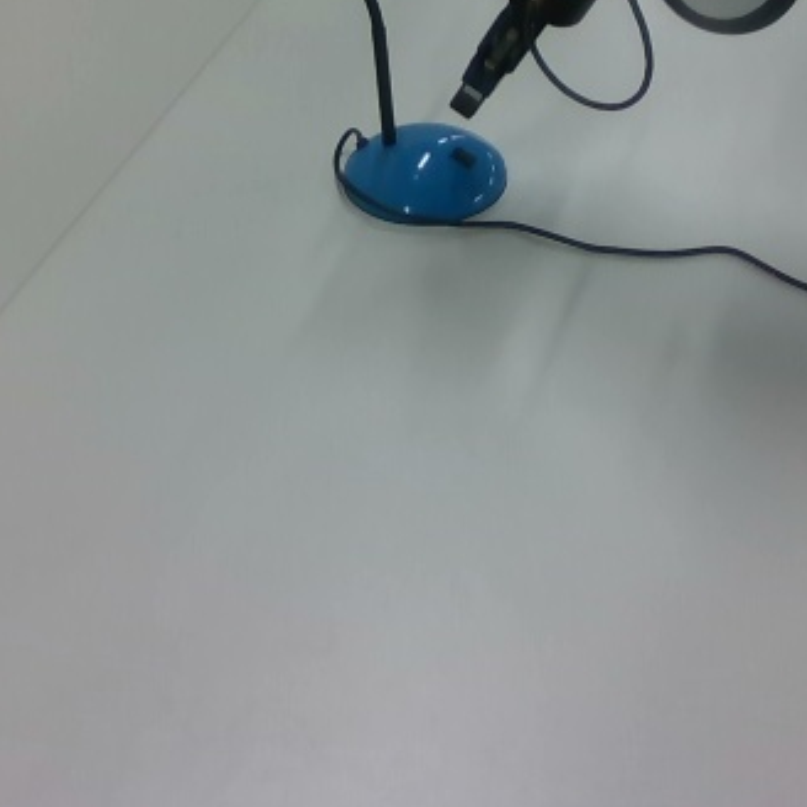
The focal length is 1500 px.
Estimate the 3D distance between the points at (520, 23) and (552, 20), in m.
0.02
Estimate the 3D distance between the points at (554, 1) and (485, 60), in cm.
6.7
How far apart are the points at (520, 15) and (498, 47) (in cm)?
2.9
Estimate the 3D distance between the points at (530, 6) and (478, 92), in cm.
10.9
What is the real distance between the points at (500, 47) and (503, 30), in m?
0.01
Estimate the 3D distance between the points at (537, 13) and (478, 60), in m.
0.06
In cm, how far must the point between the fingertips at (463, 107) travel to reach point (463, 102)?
1.7
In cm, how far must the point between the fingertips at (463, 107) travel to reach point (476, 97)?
2.8
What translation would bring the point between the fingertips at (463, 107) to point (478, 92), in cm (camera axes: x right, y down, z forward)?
0.9, -0.9, -3.1
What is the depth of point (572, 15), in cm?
111.6
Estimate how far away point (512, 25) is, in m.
1.13
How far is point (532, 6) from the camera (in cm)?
110.9
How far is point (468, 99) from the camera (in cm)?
120.7
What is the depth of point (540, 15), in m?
1.11
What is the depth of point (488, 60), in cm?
112.5
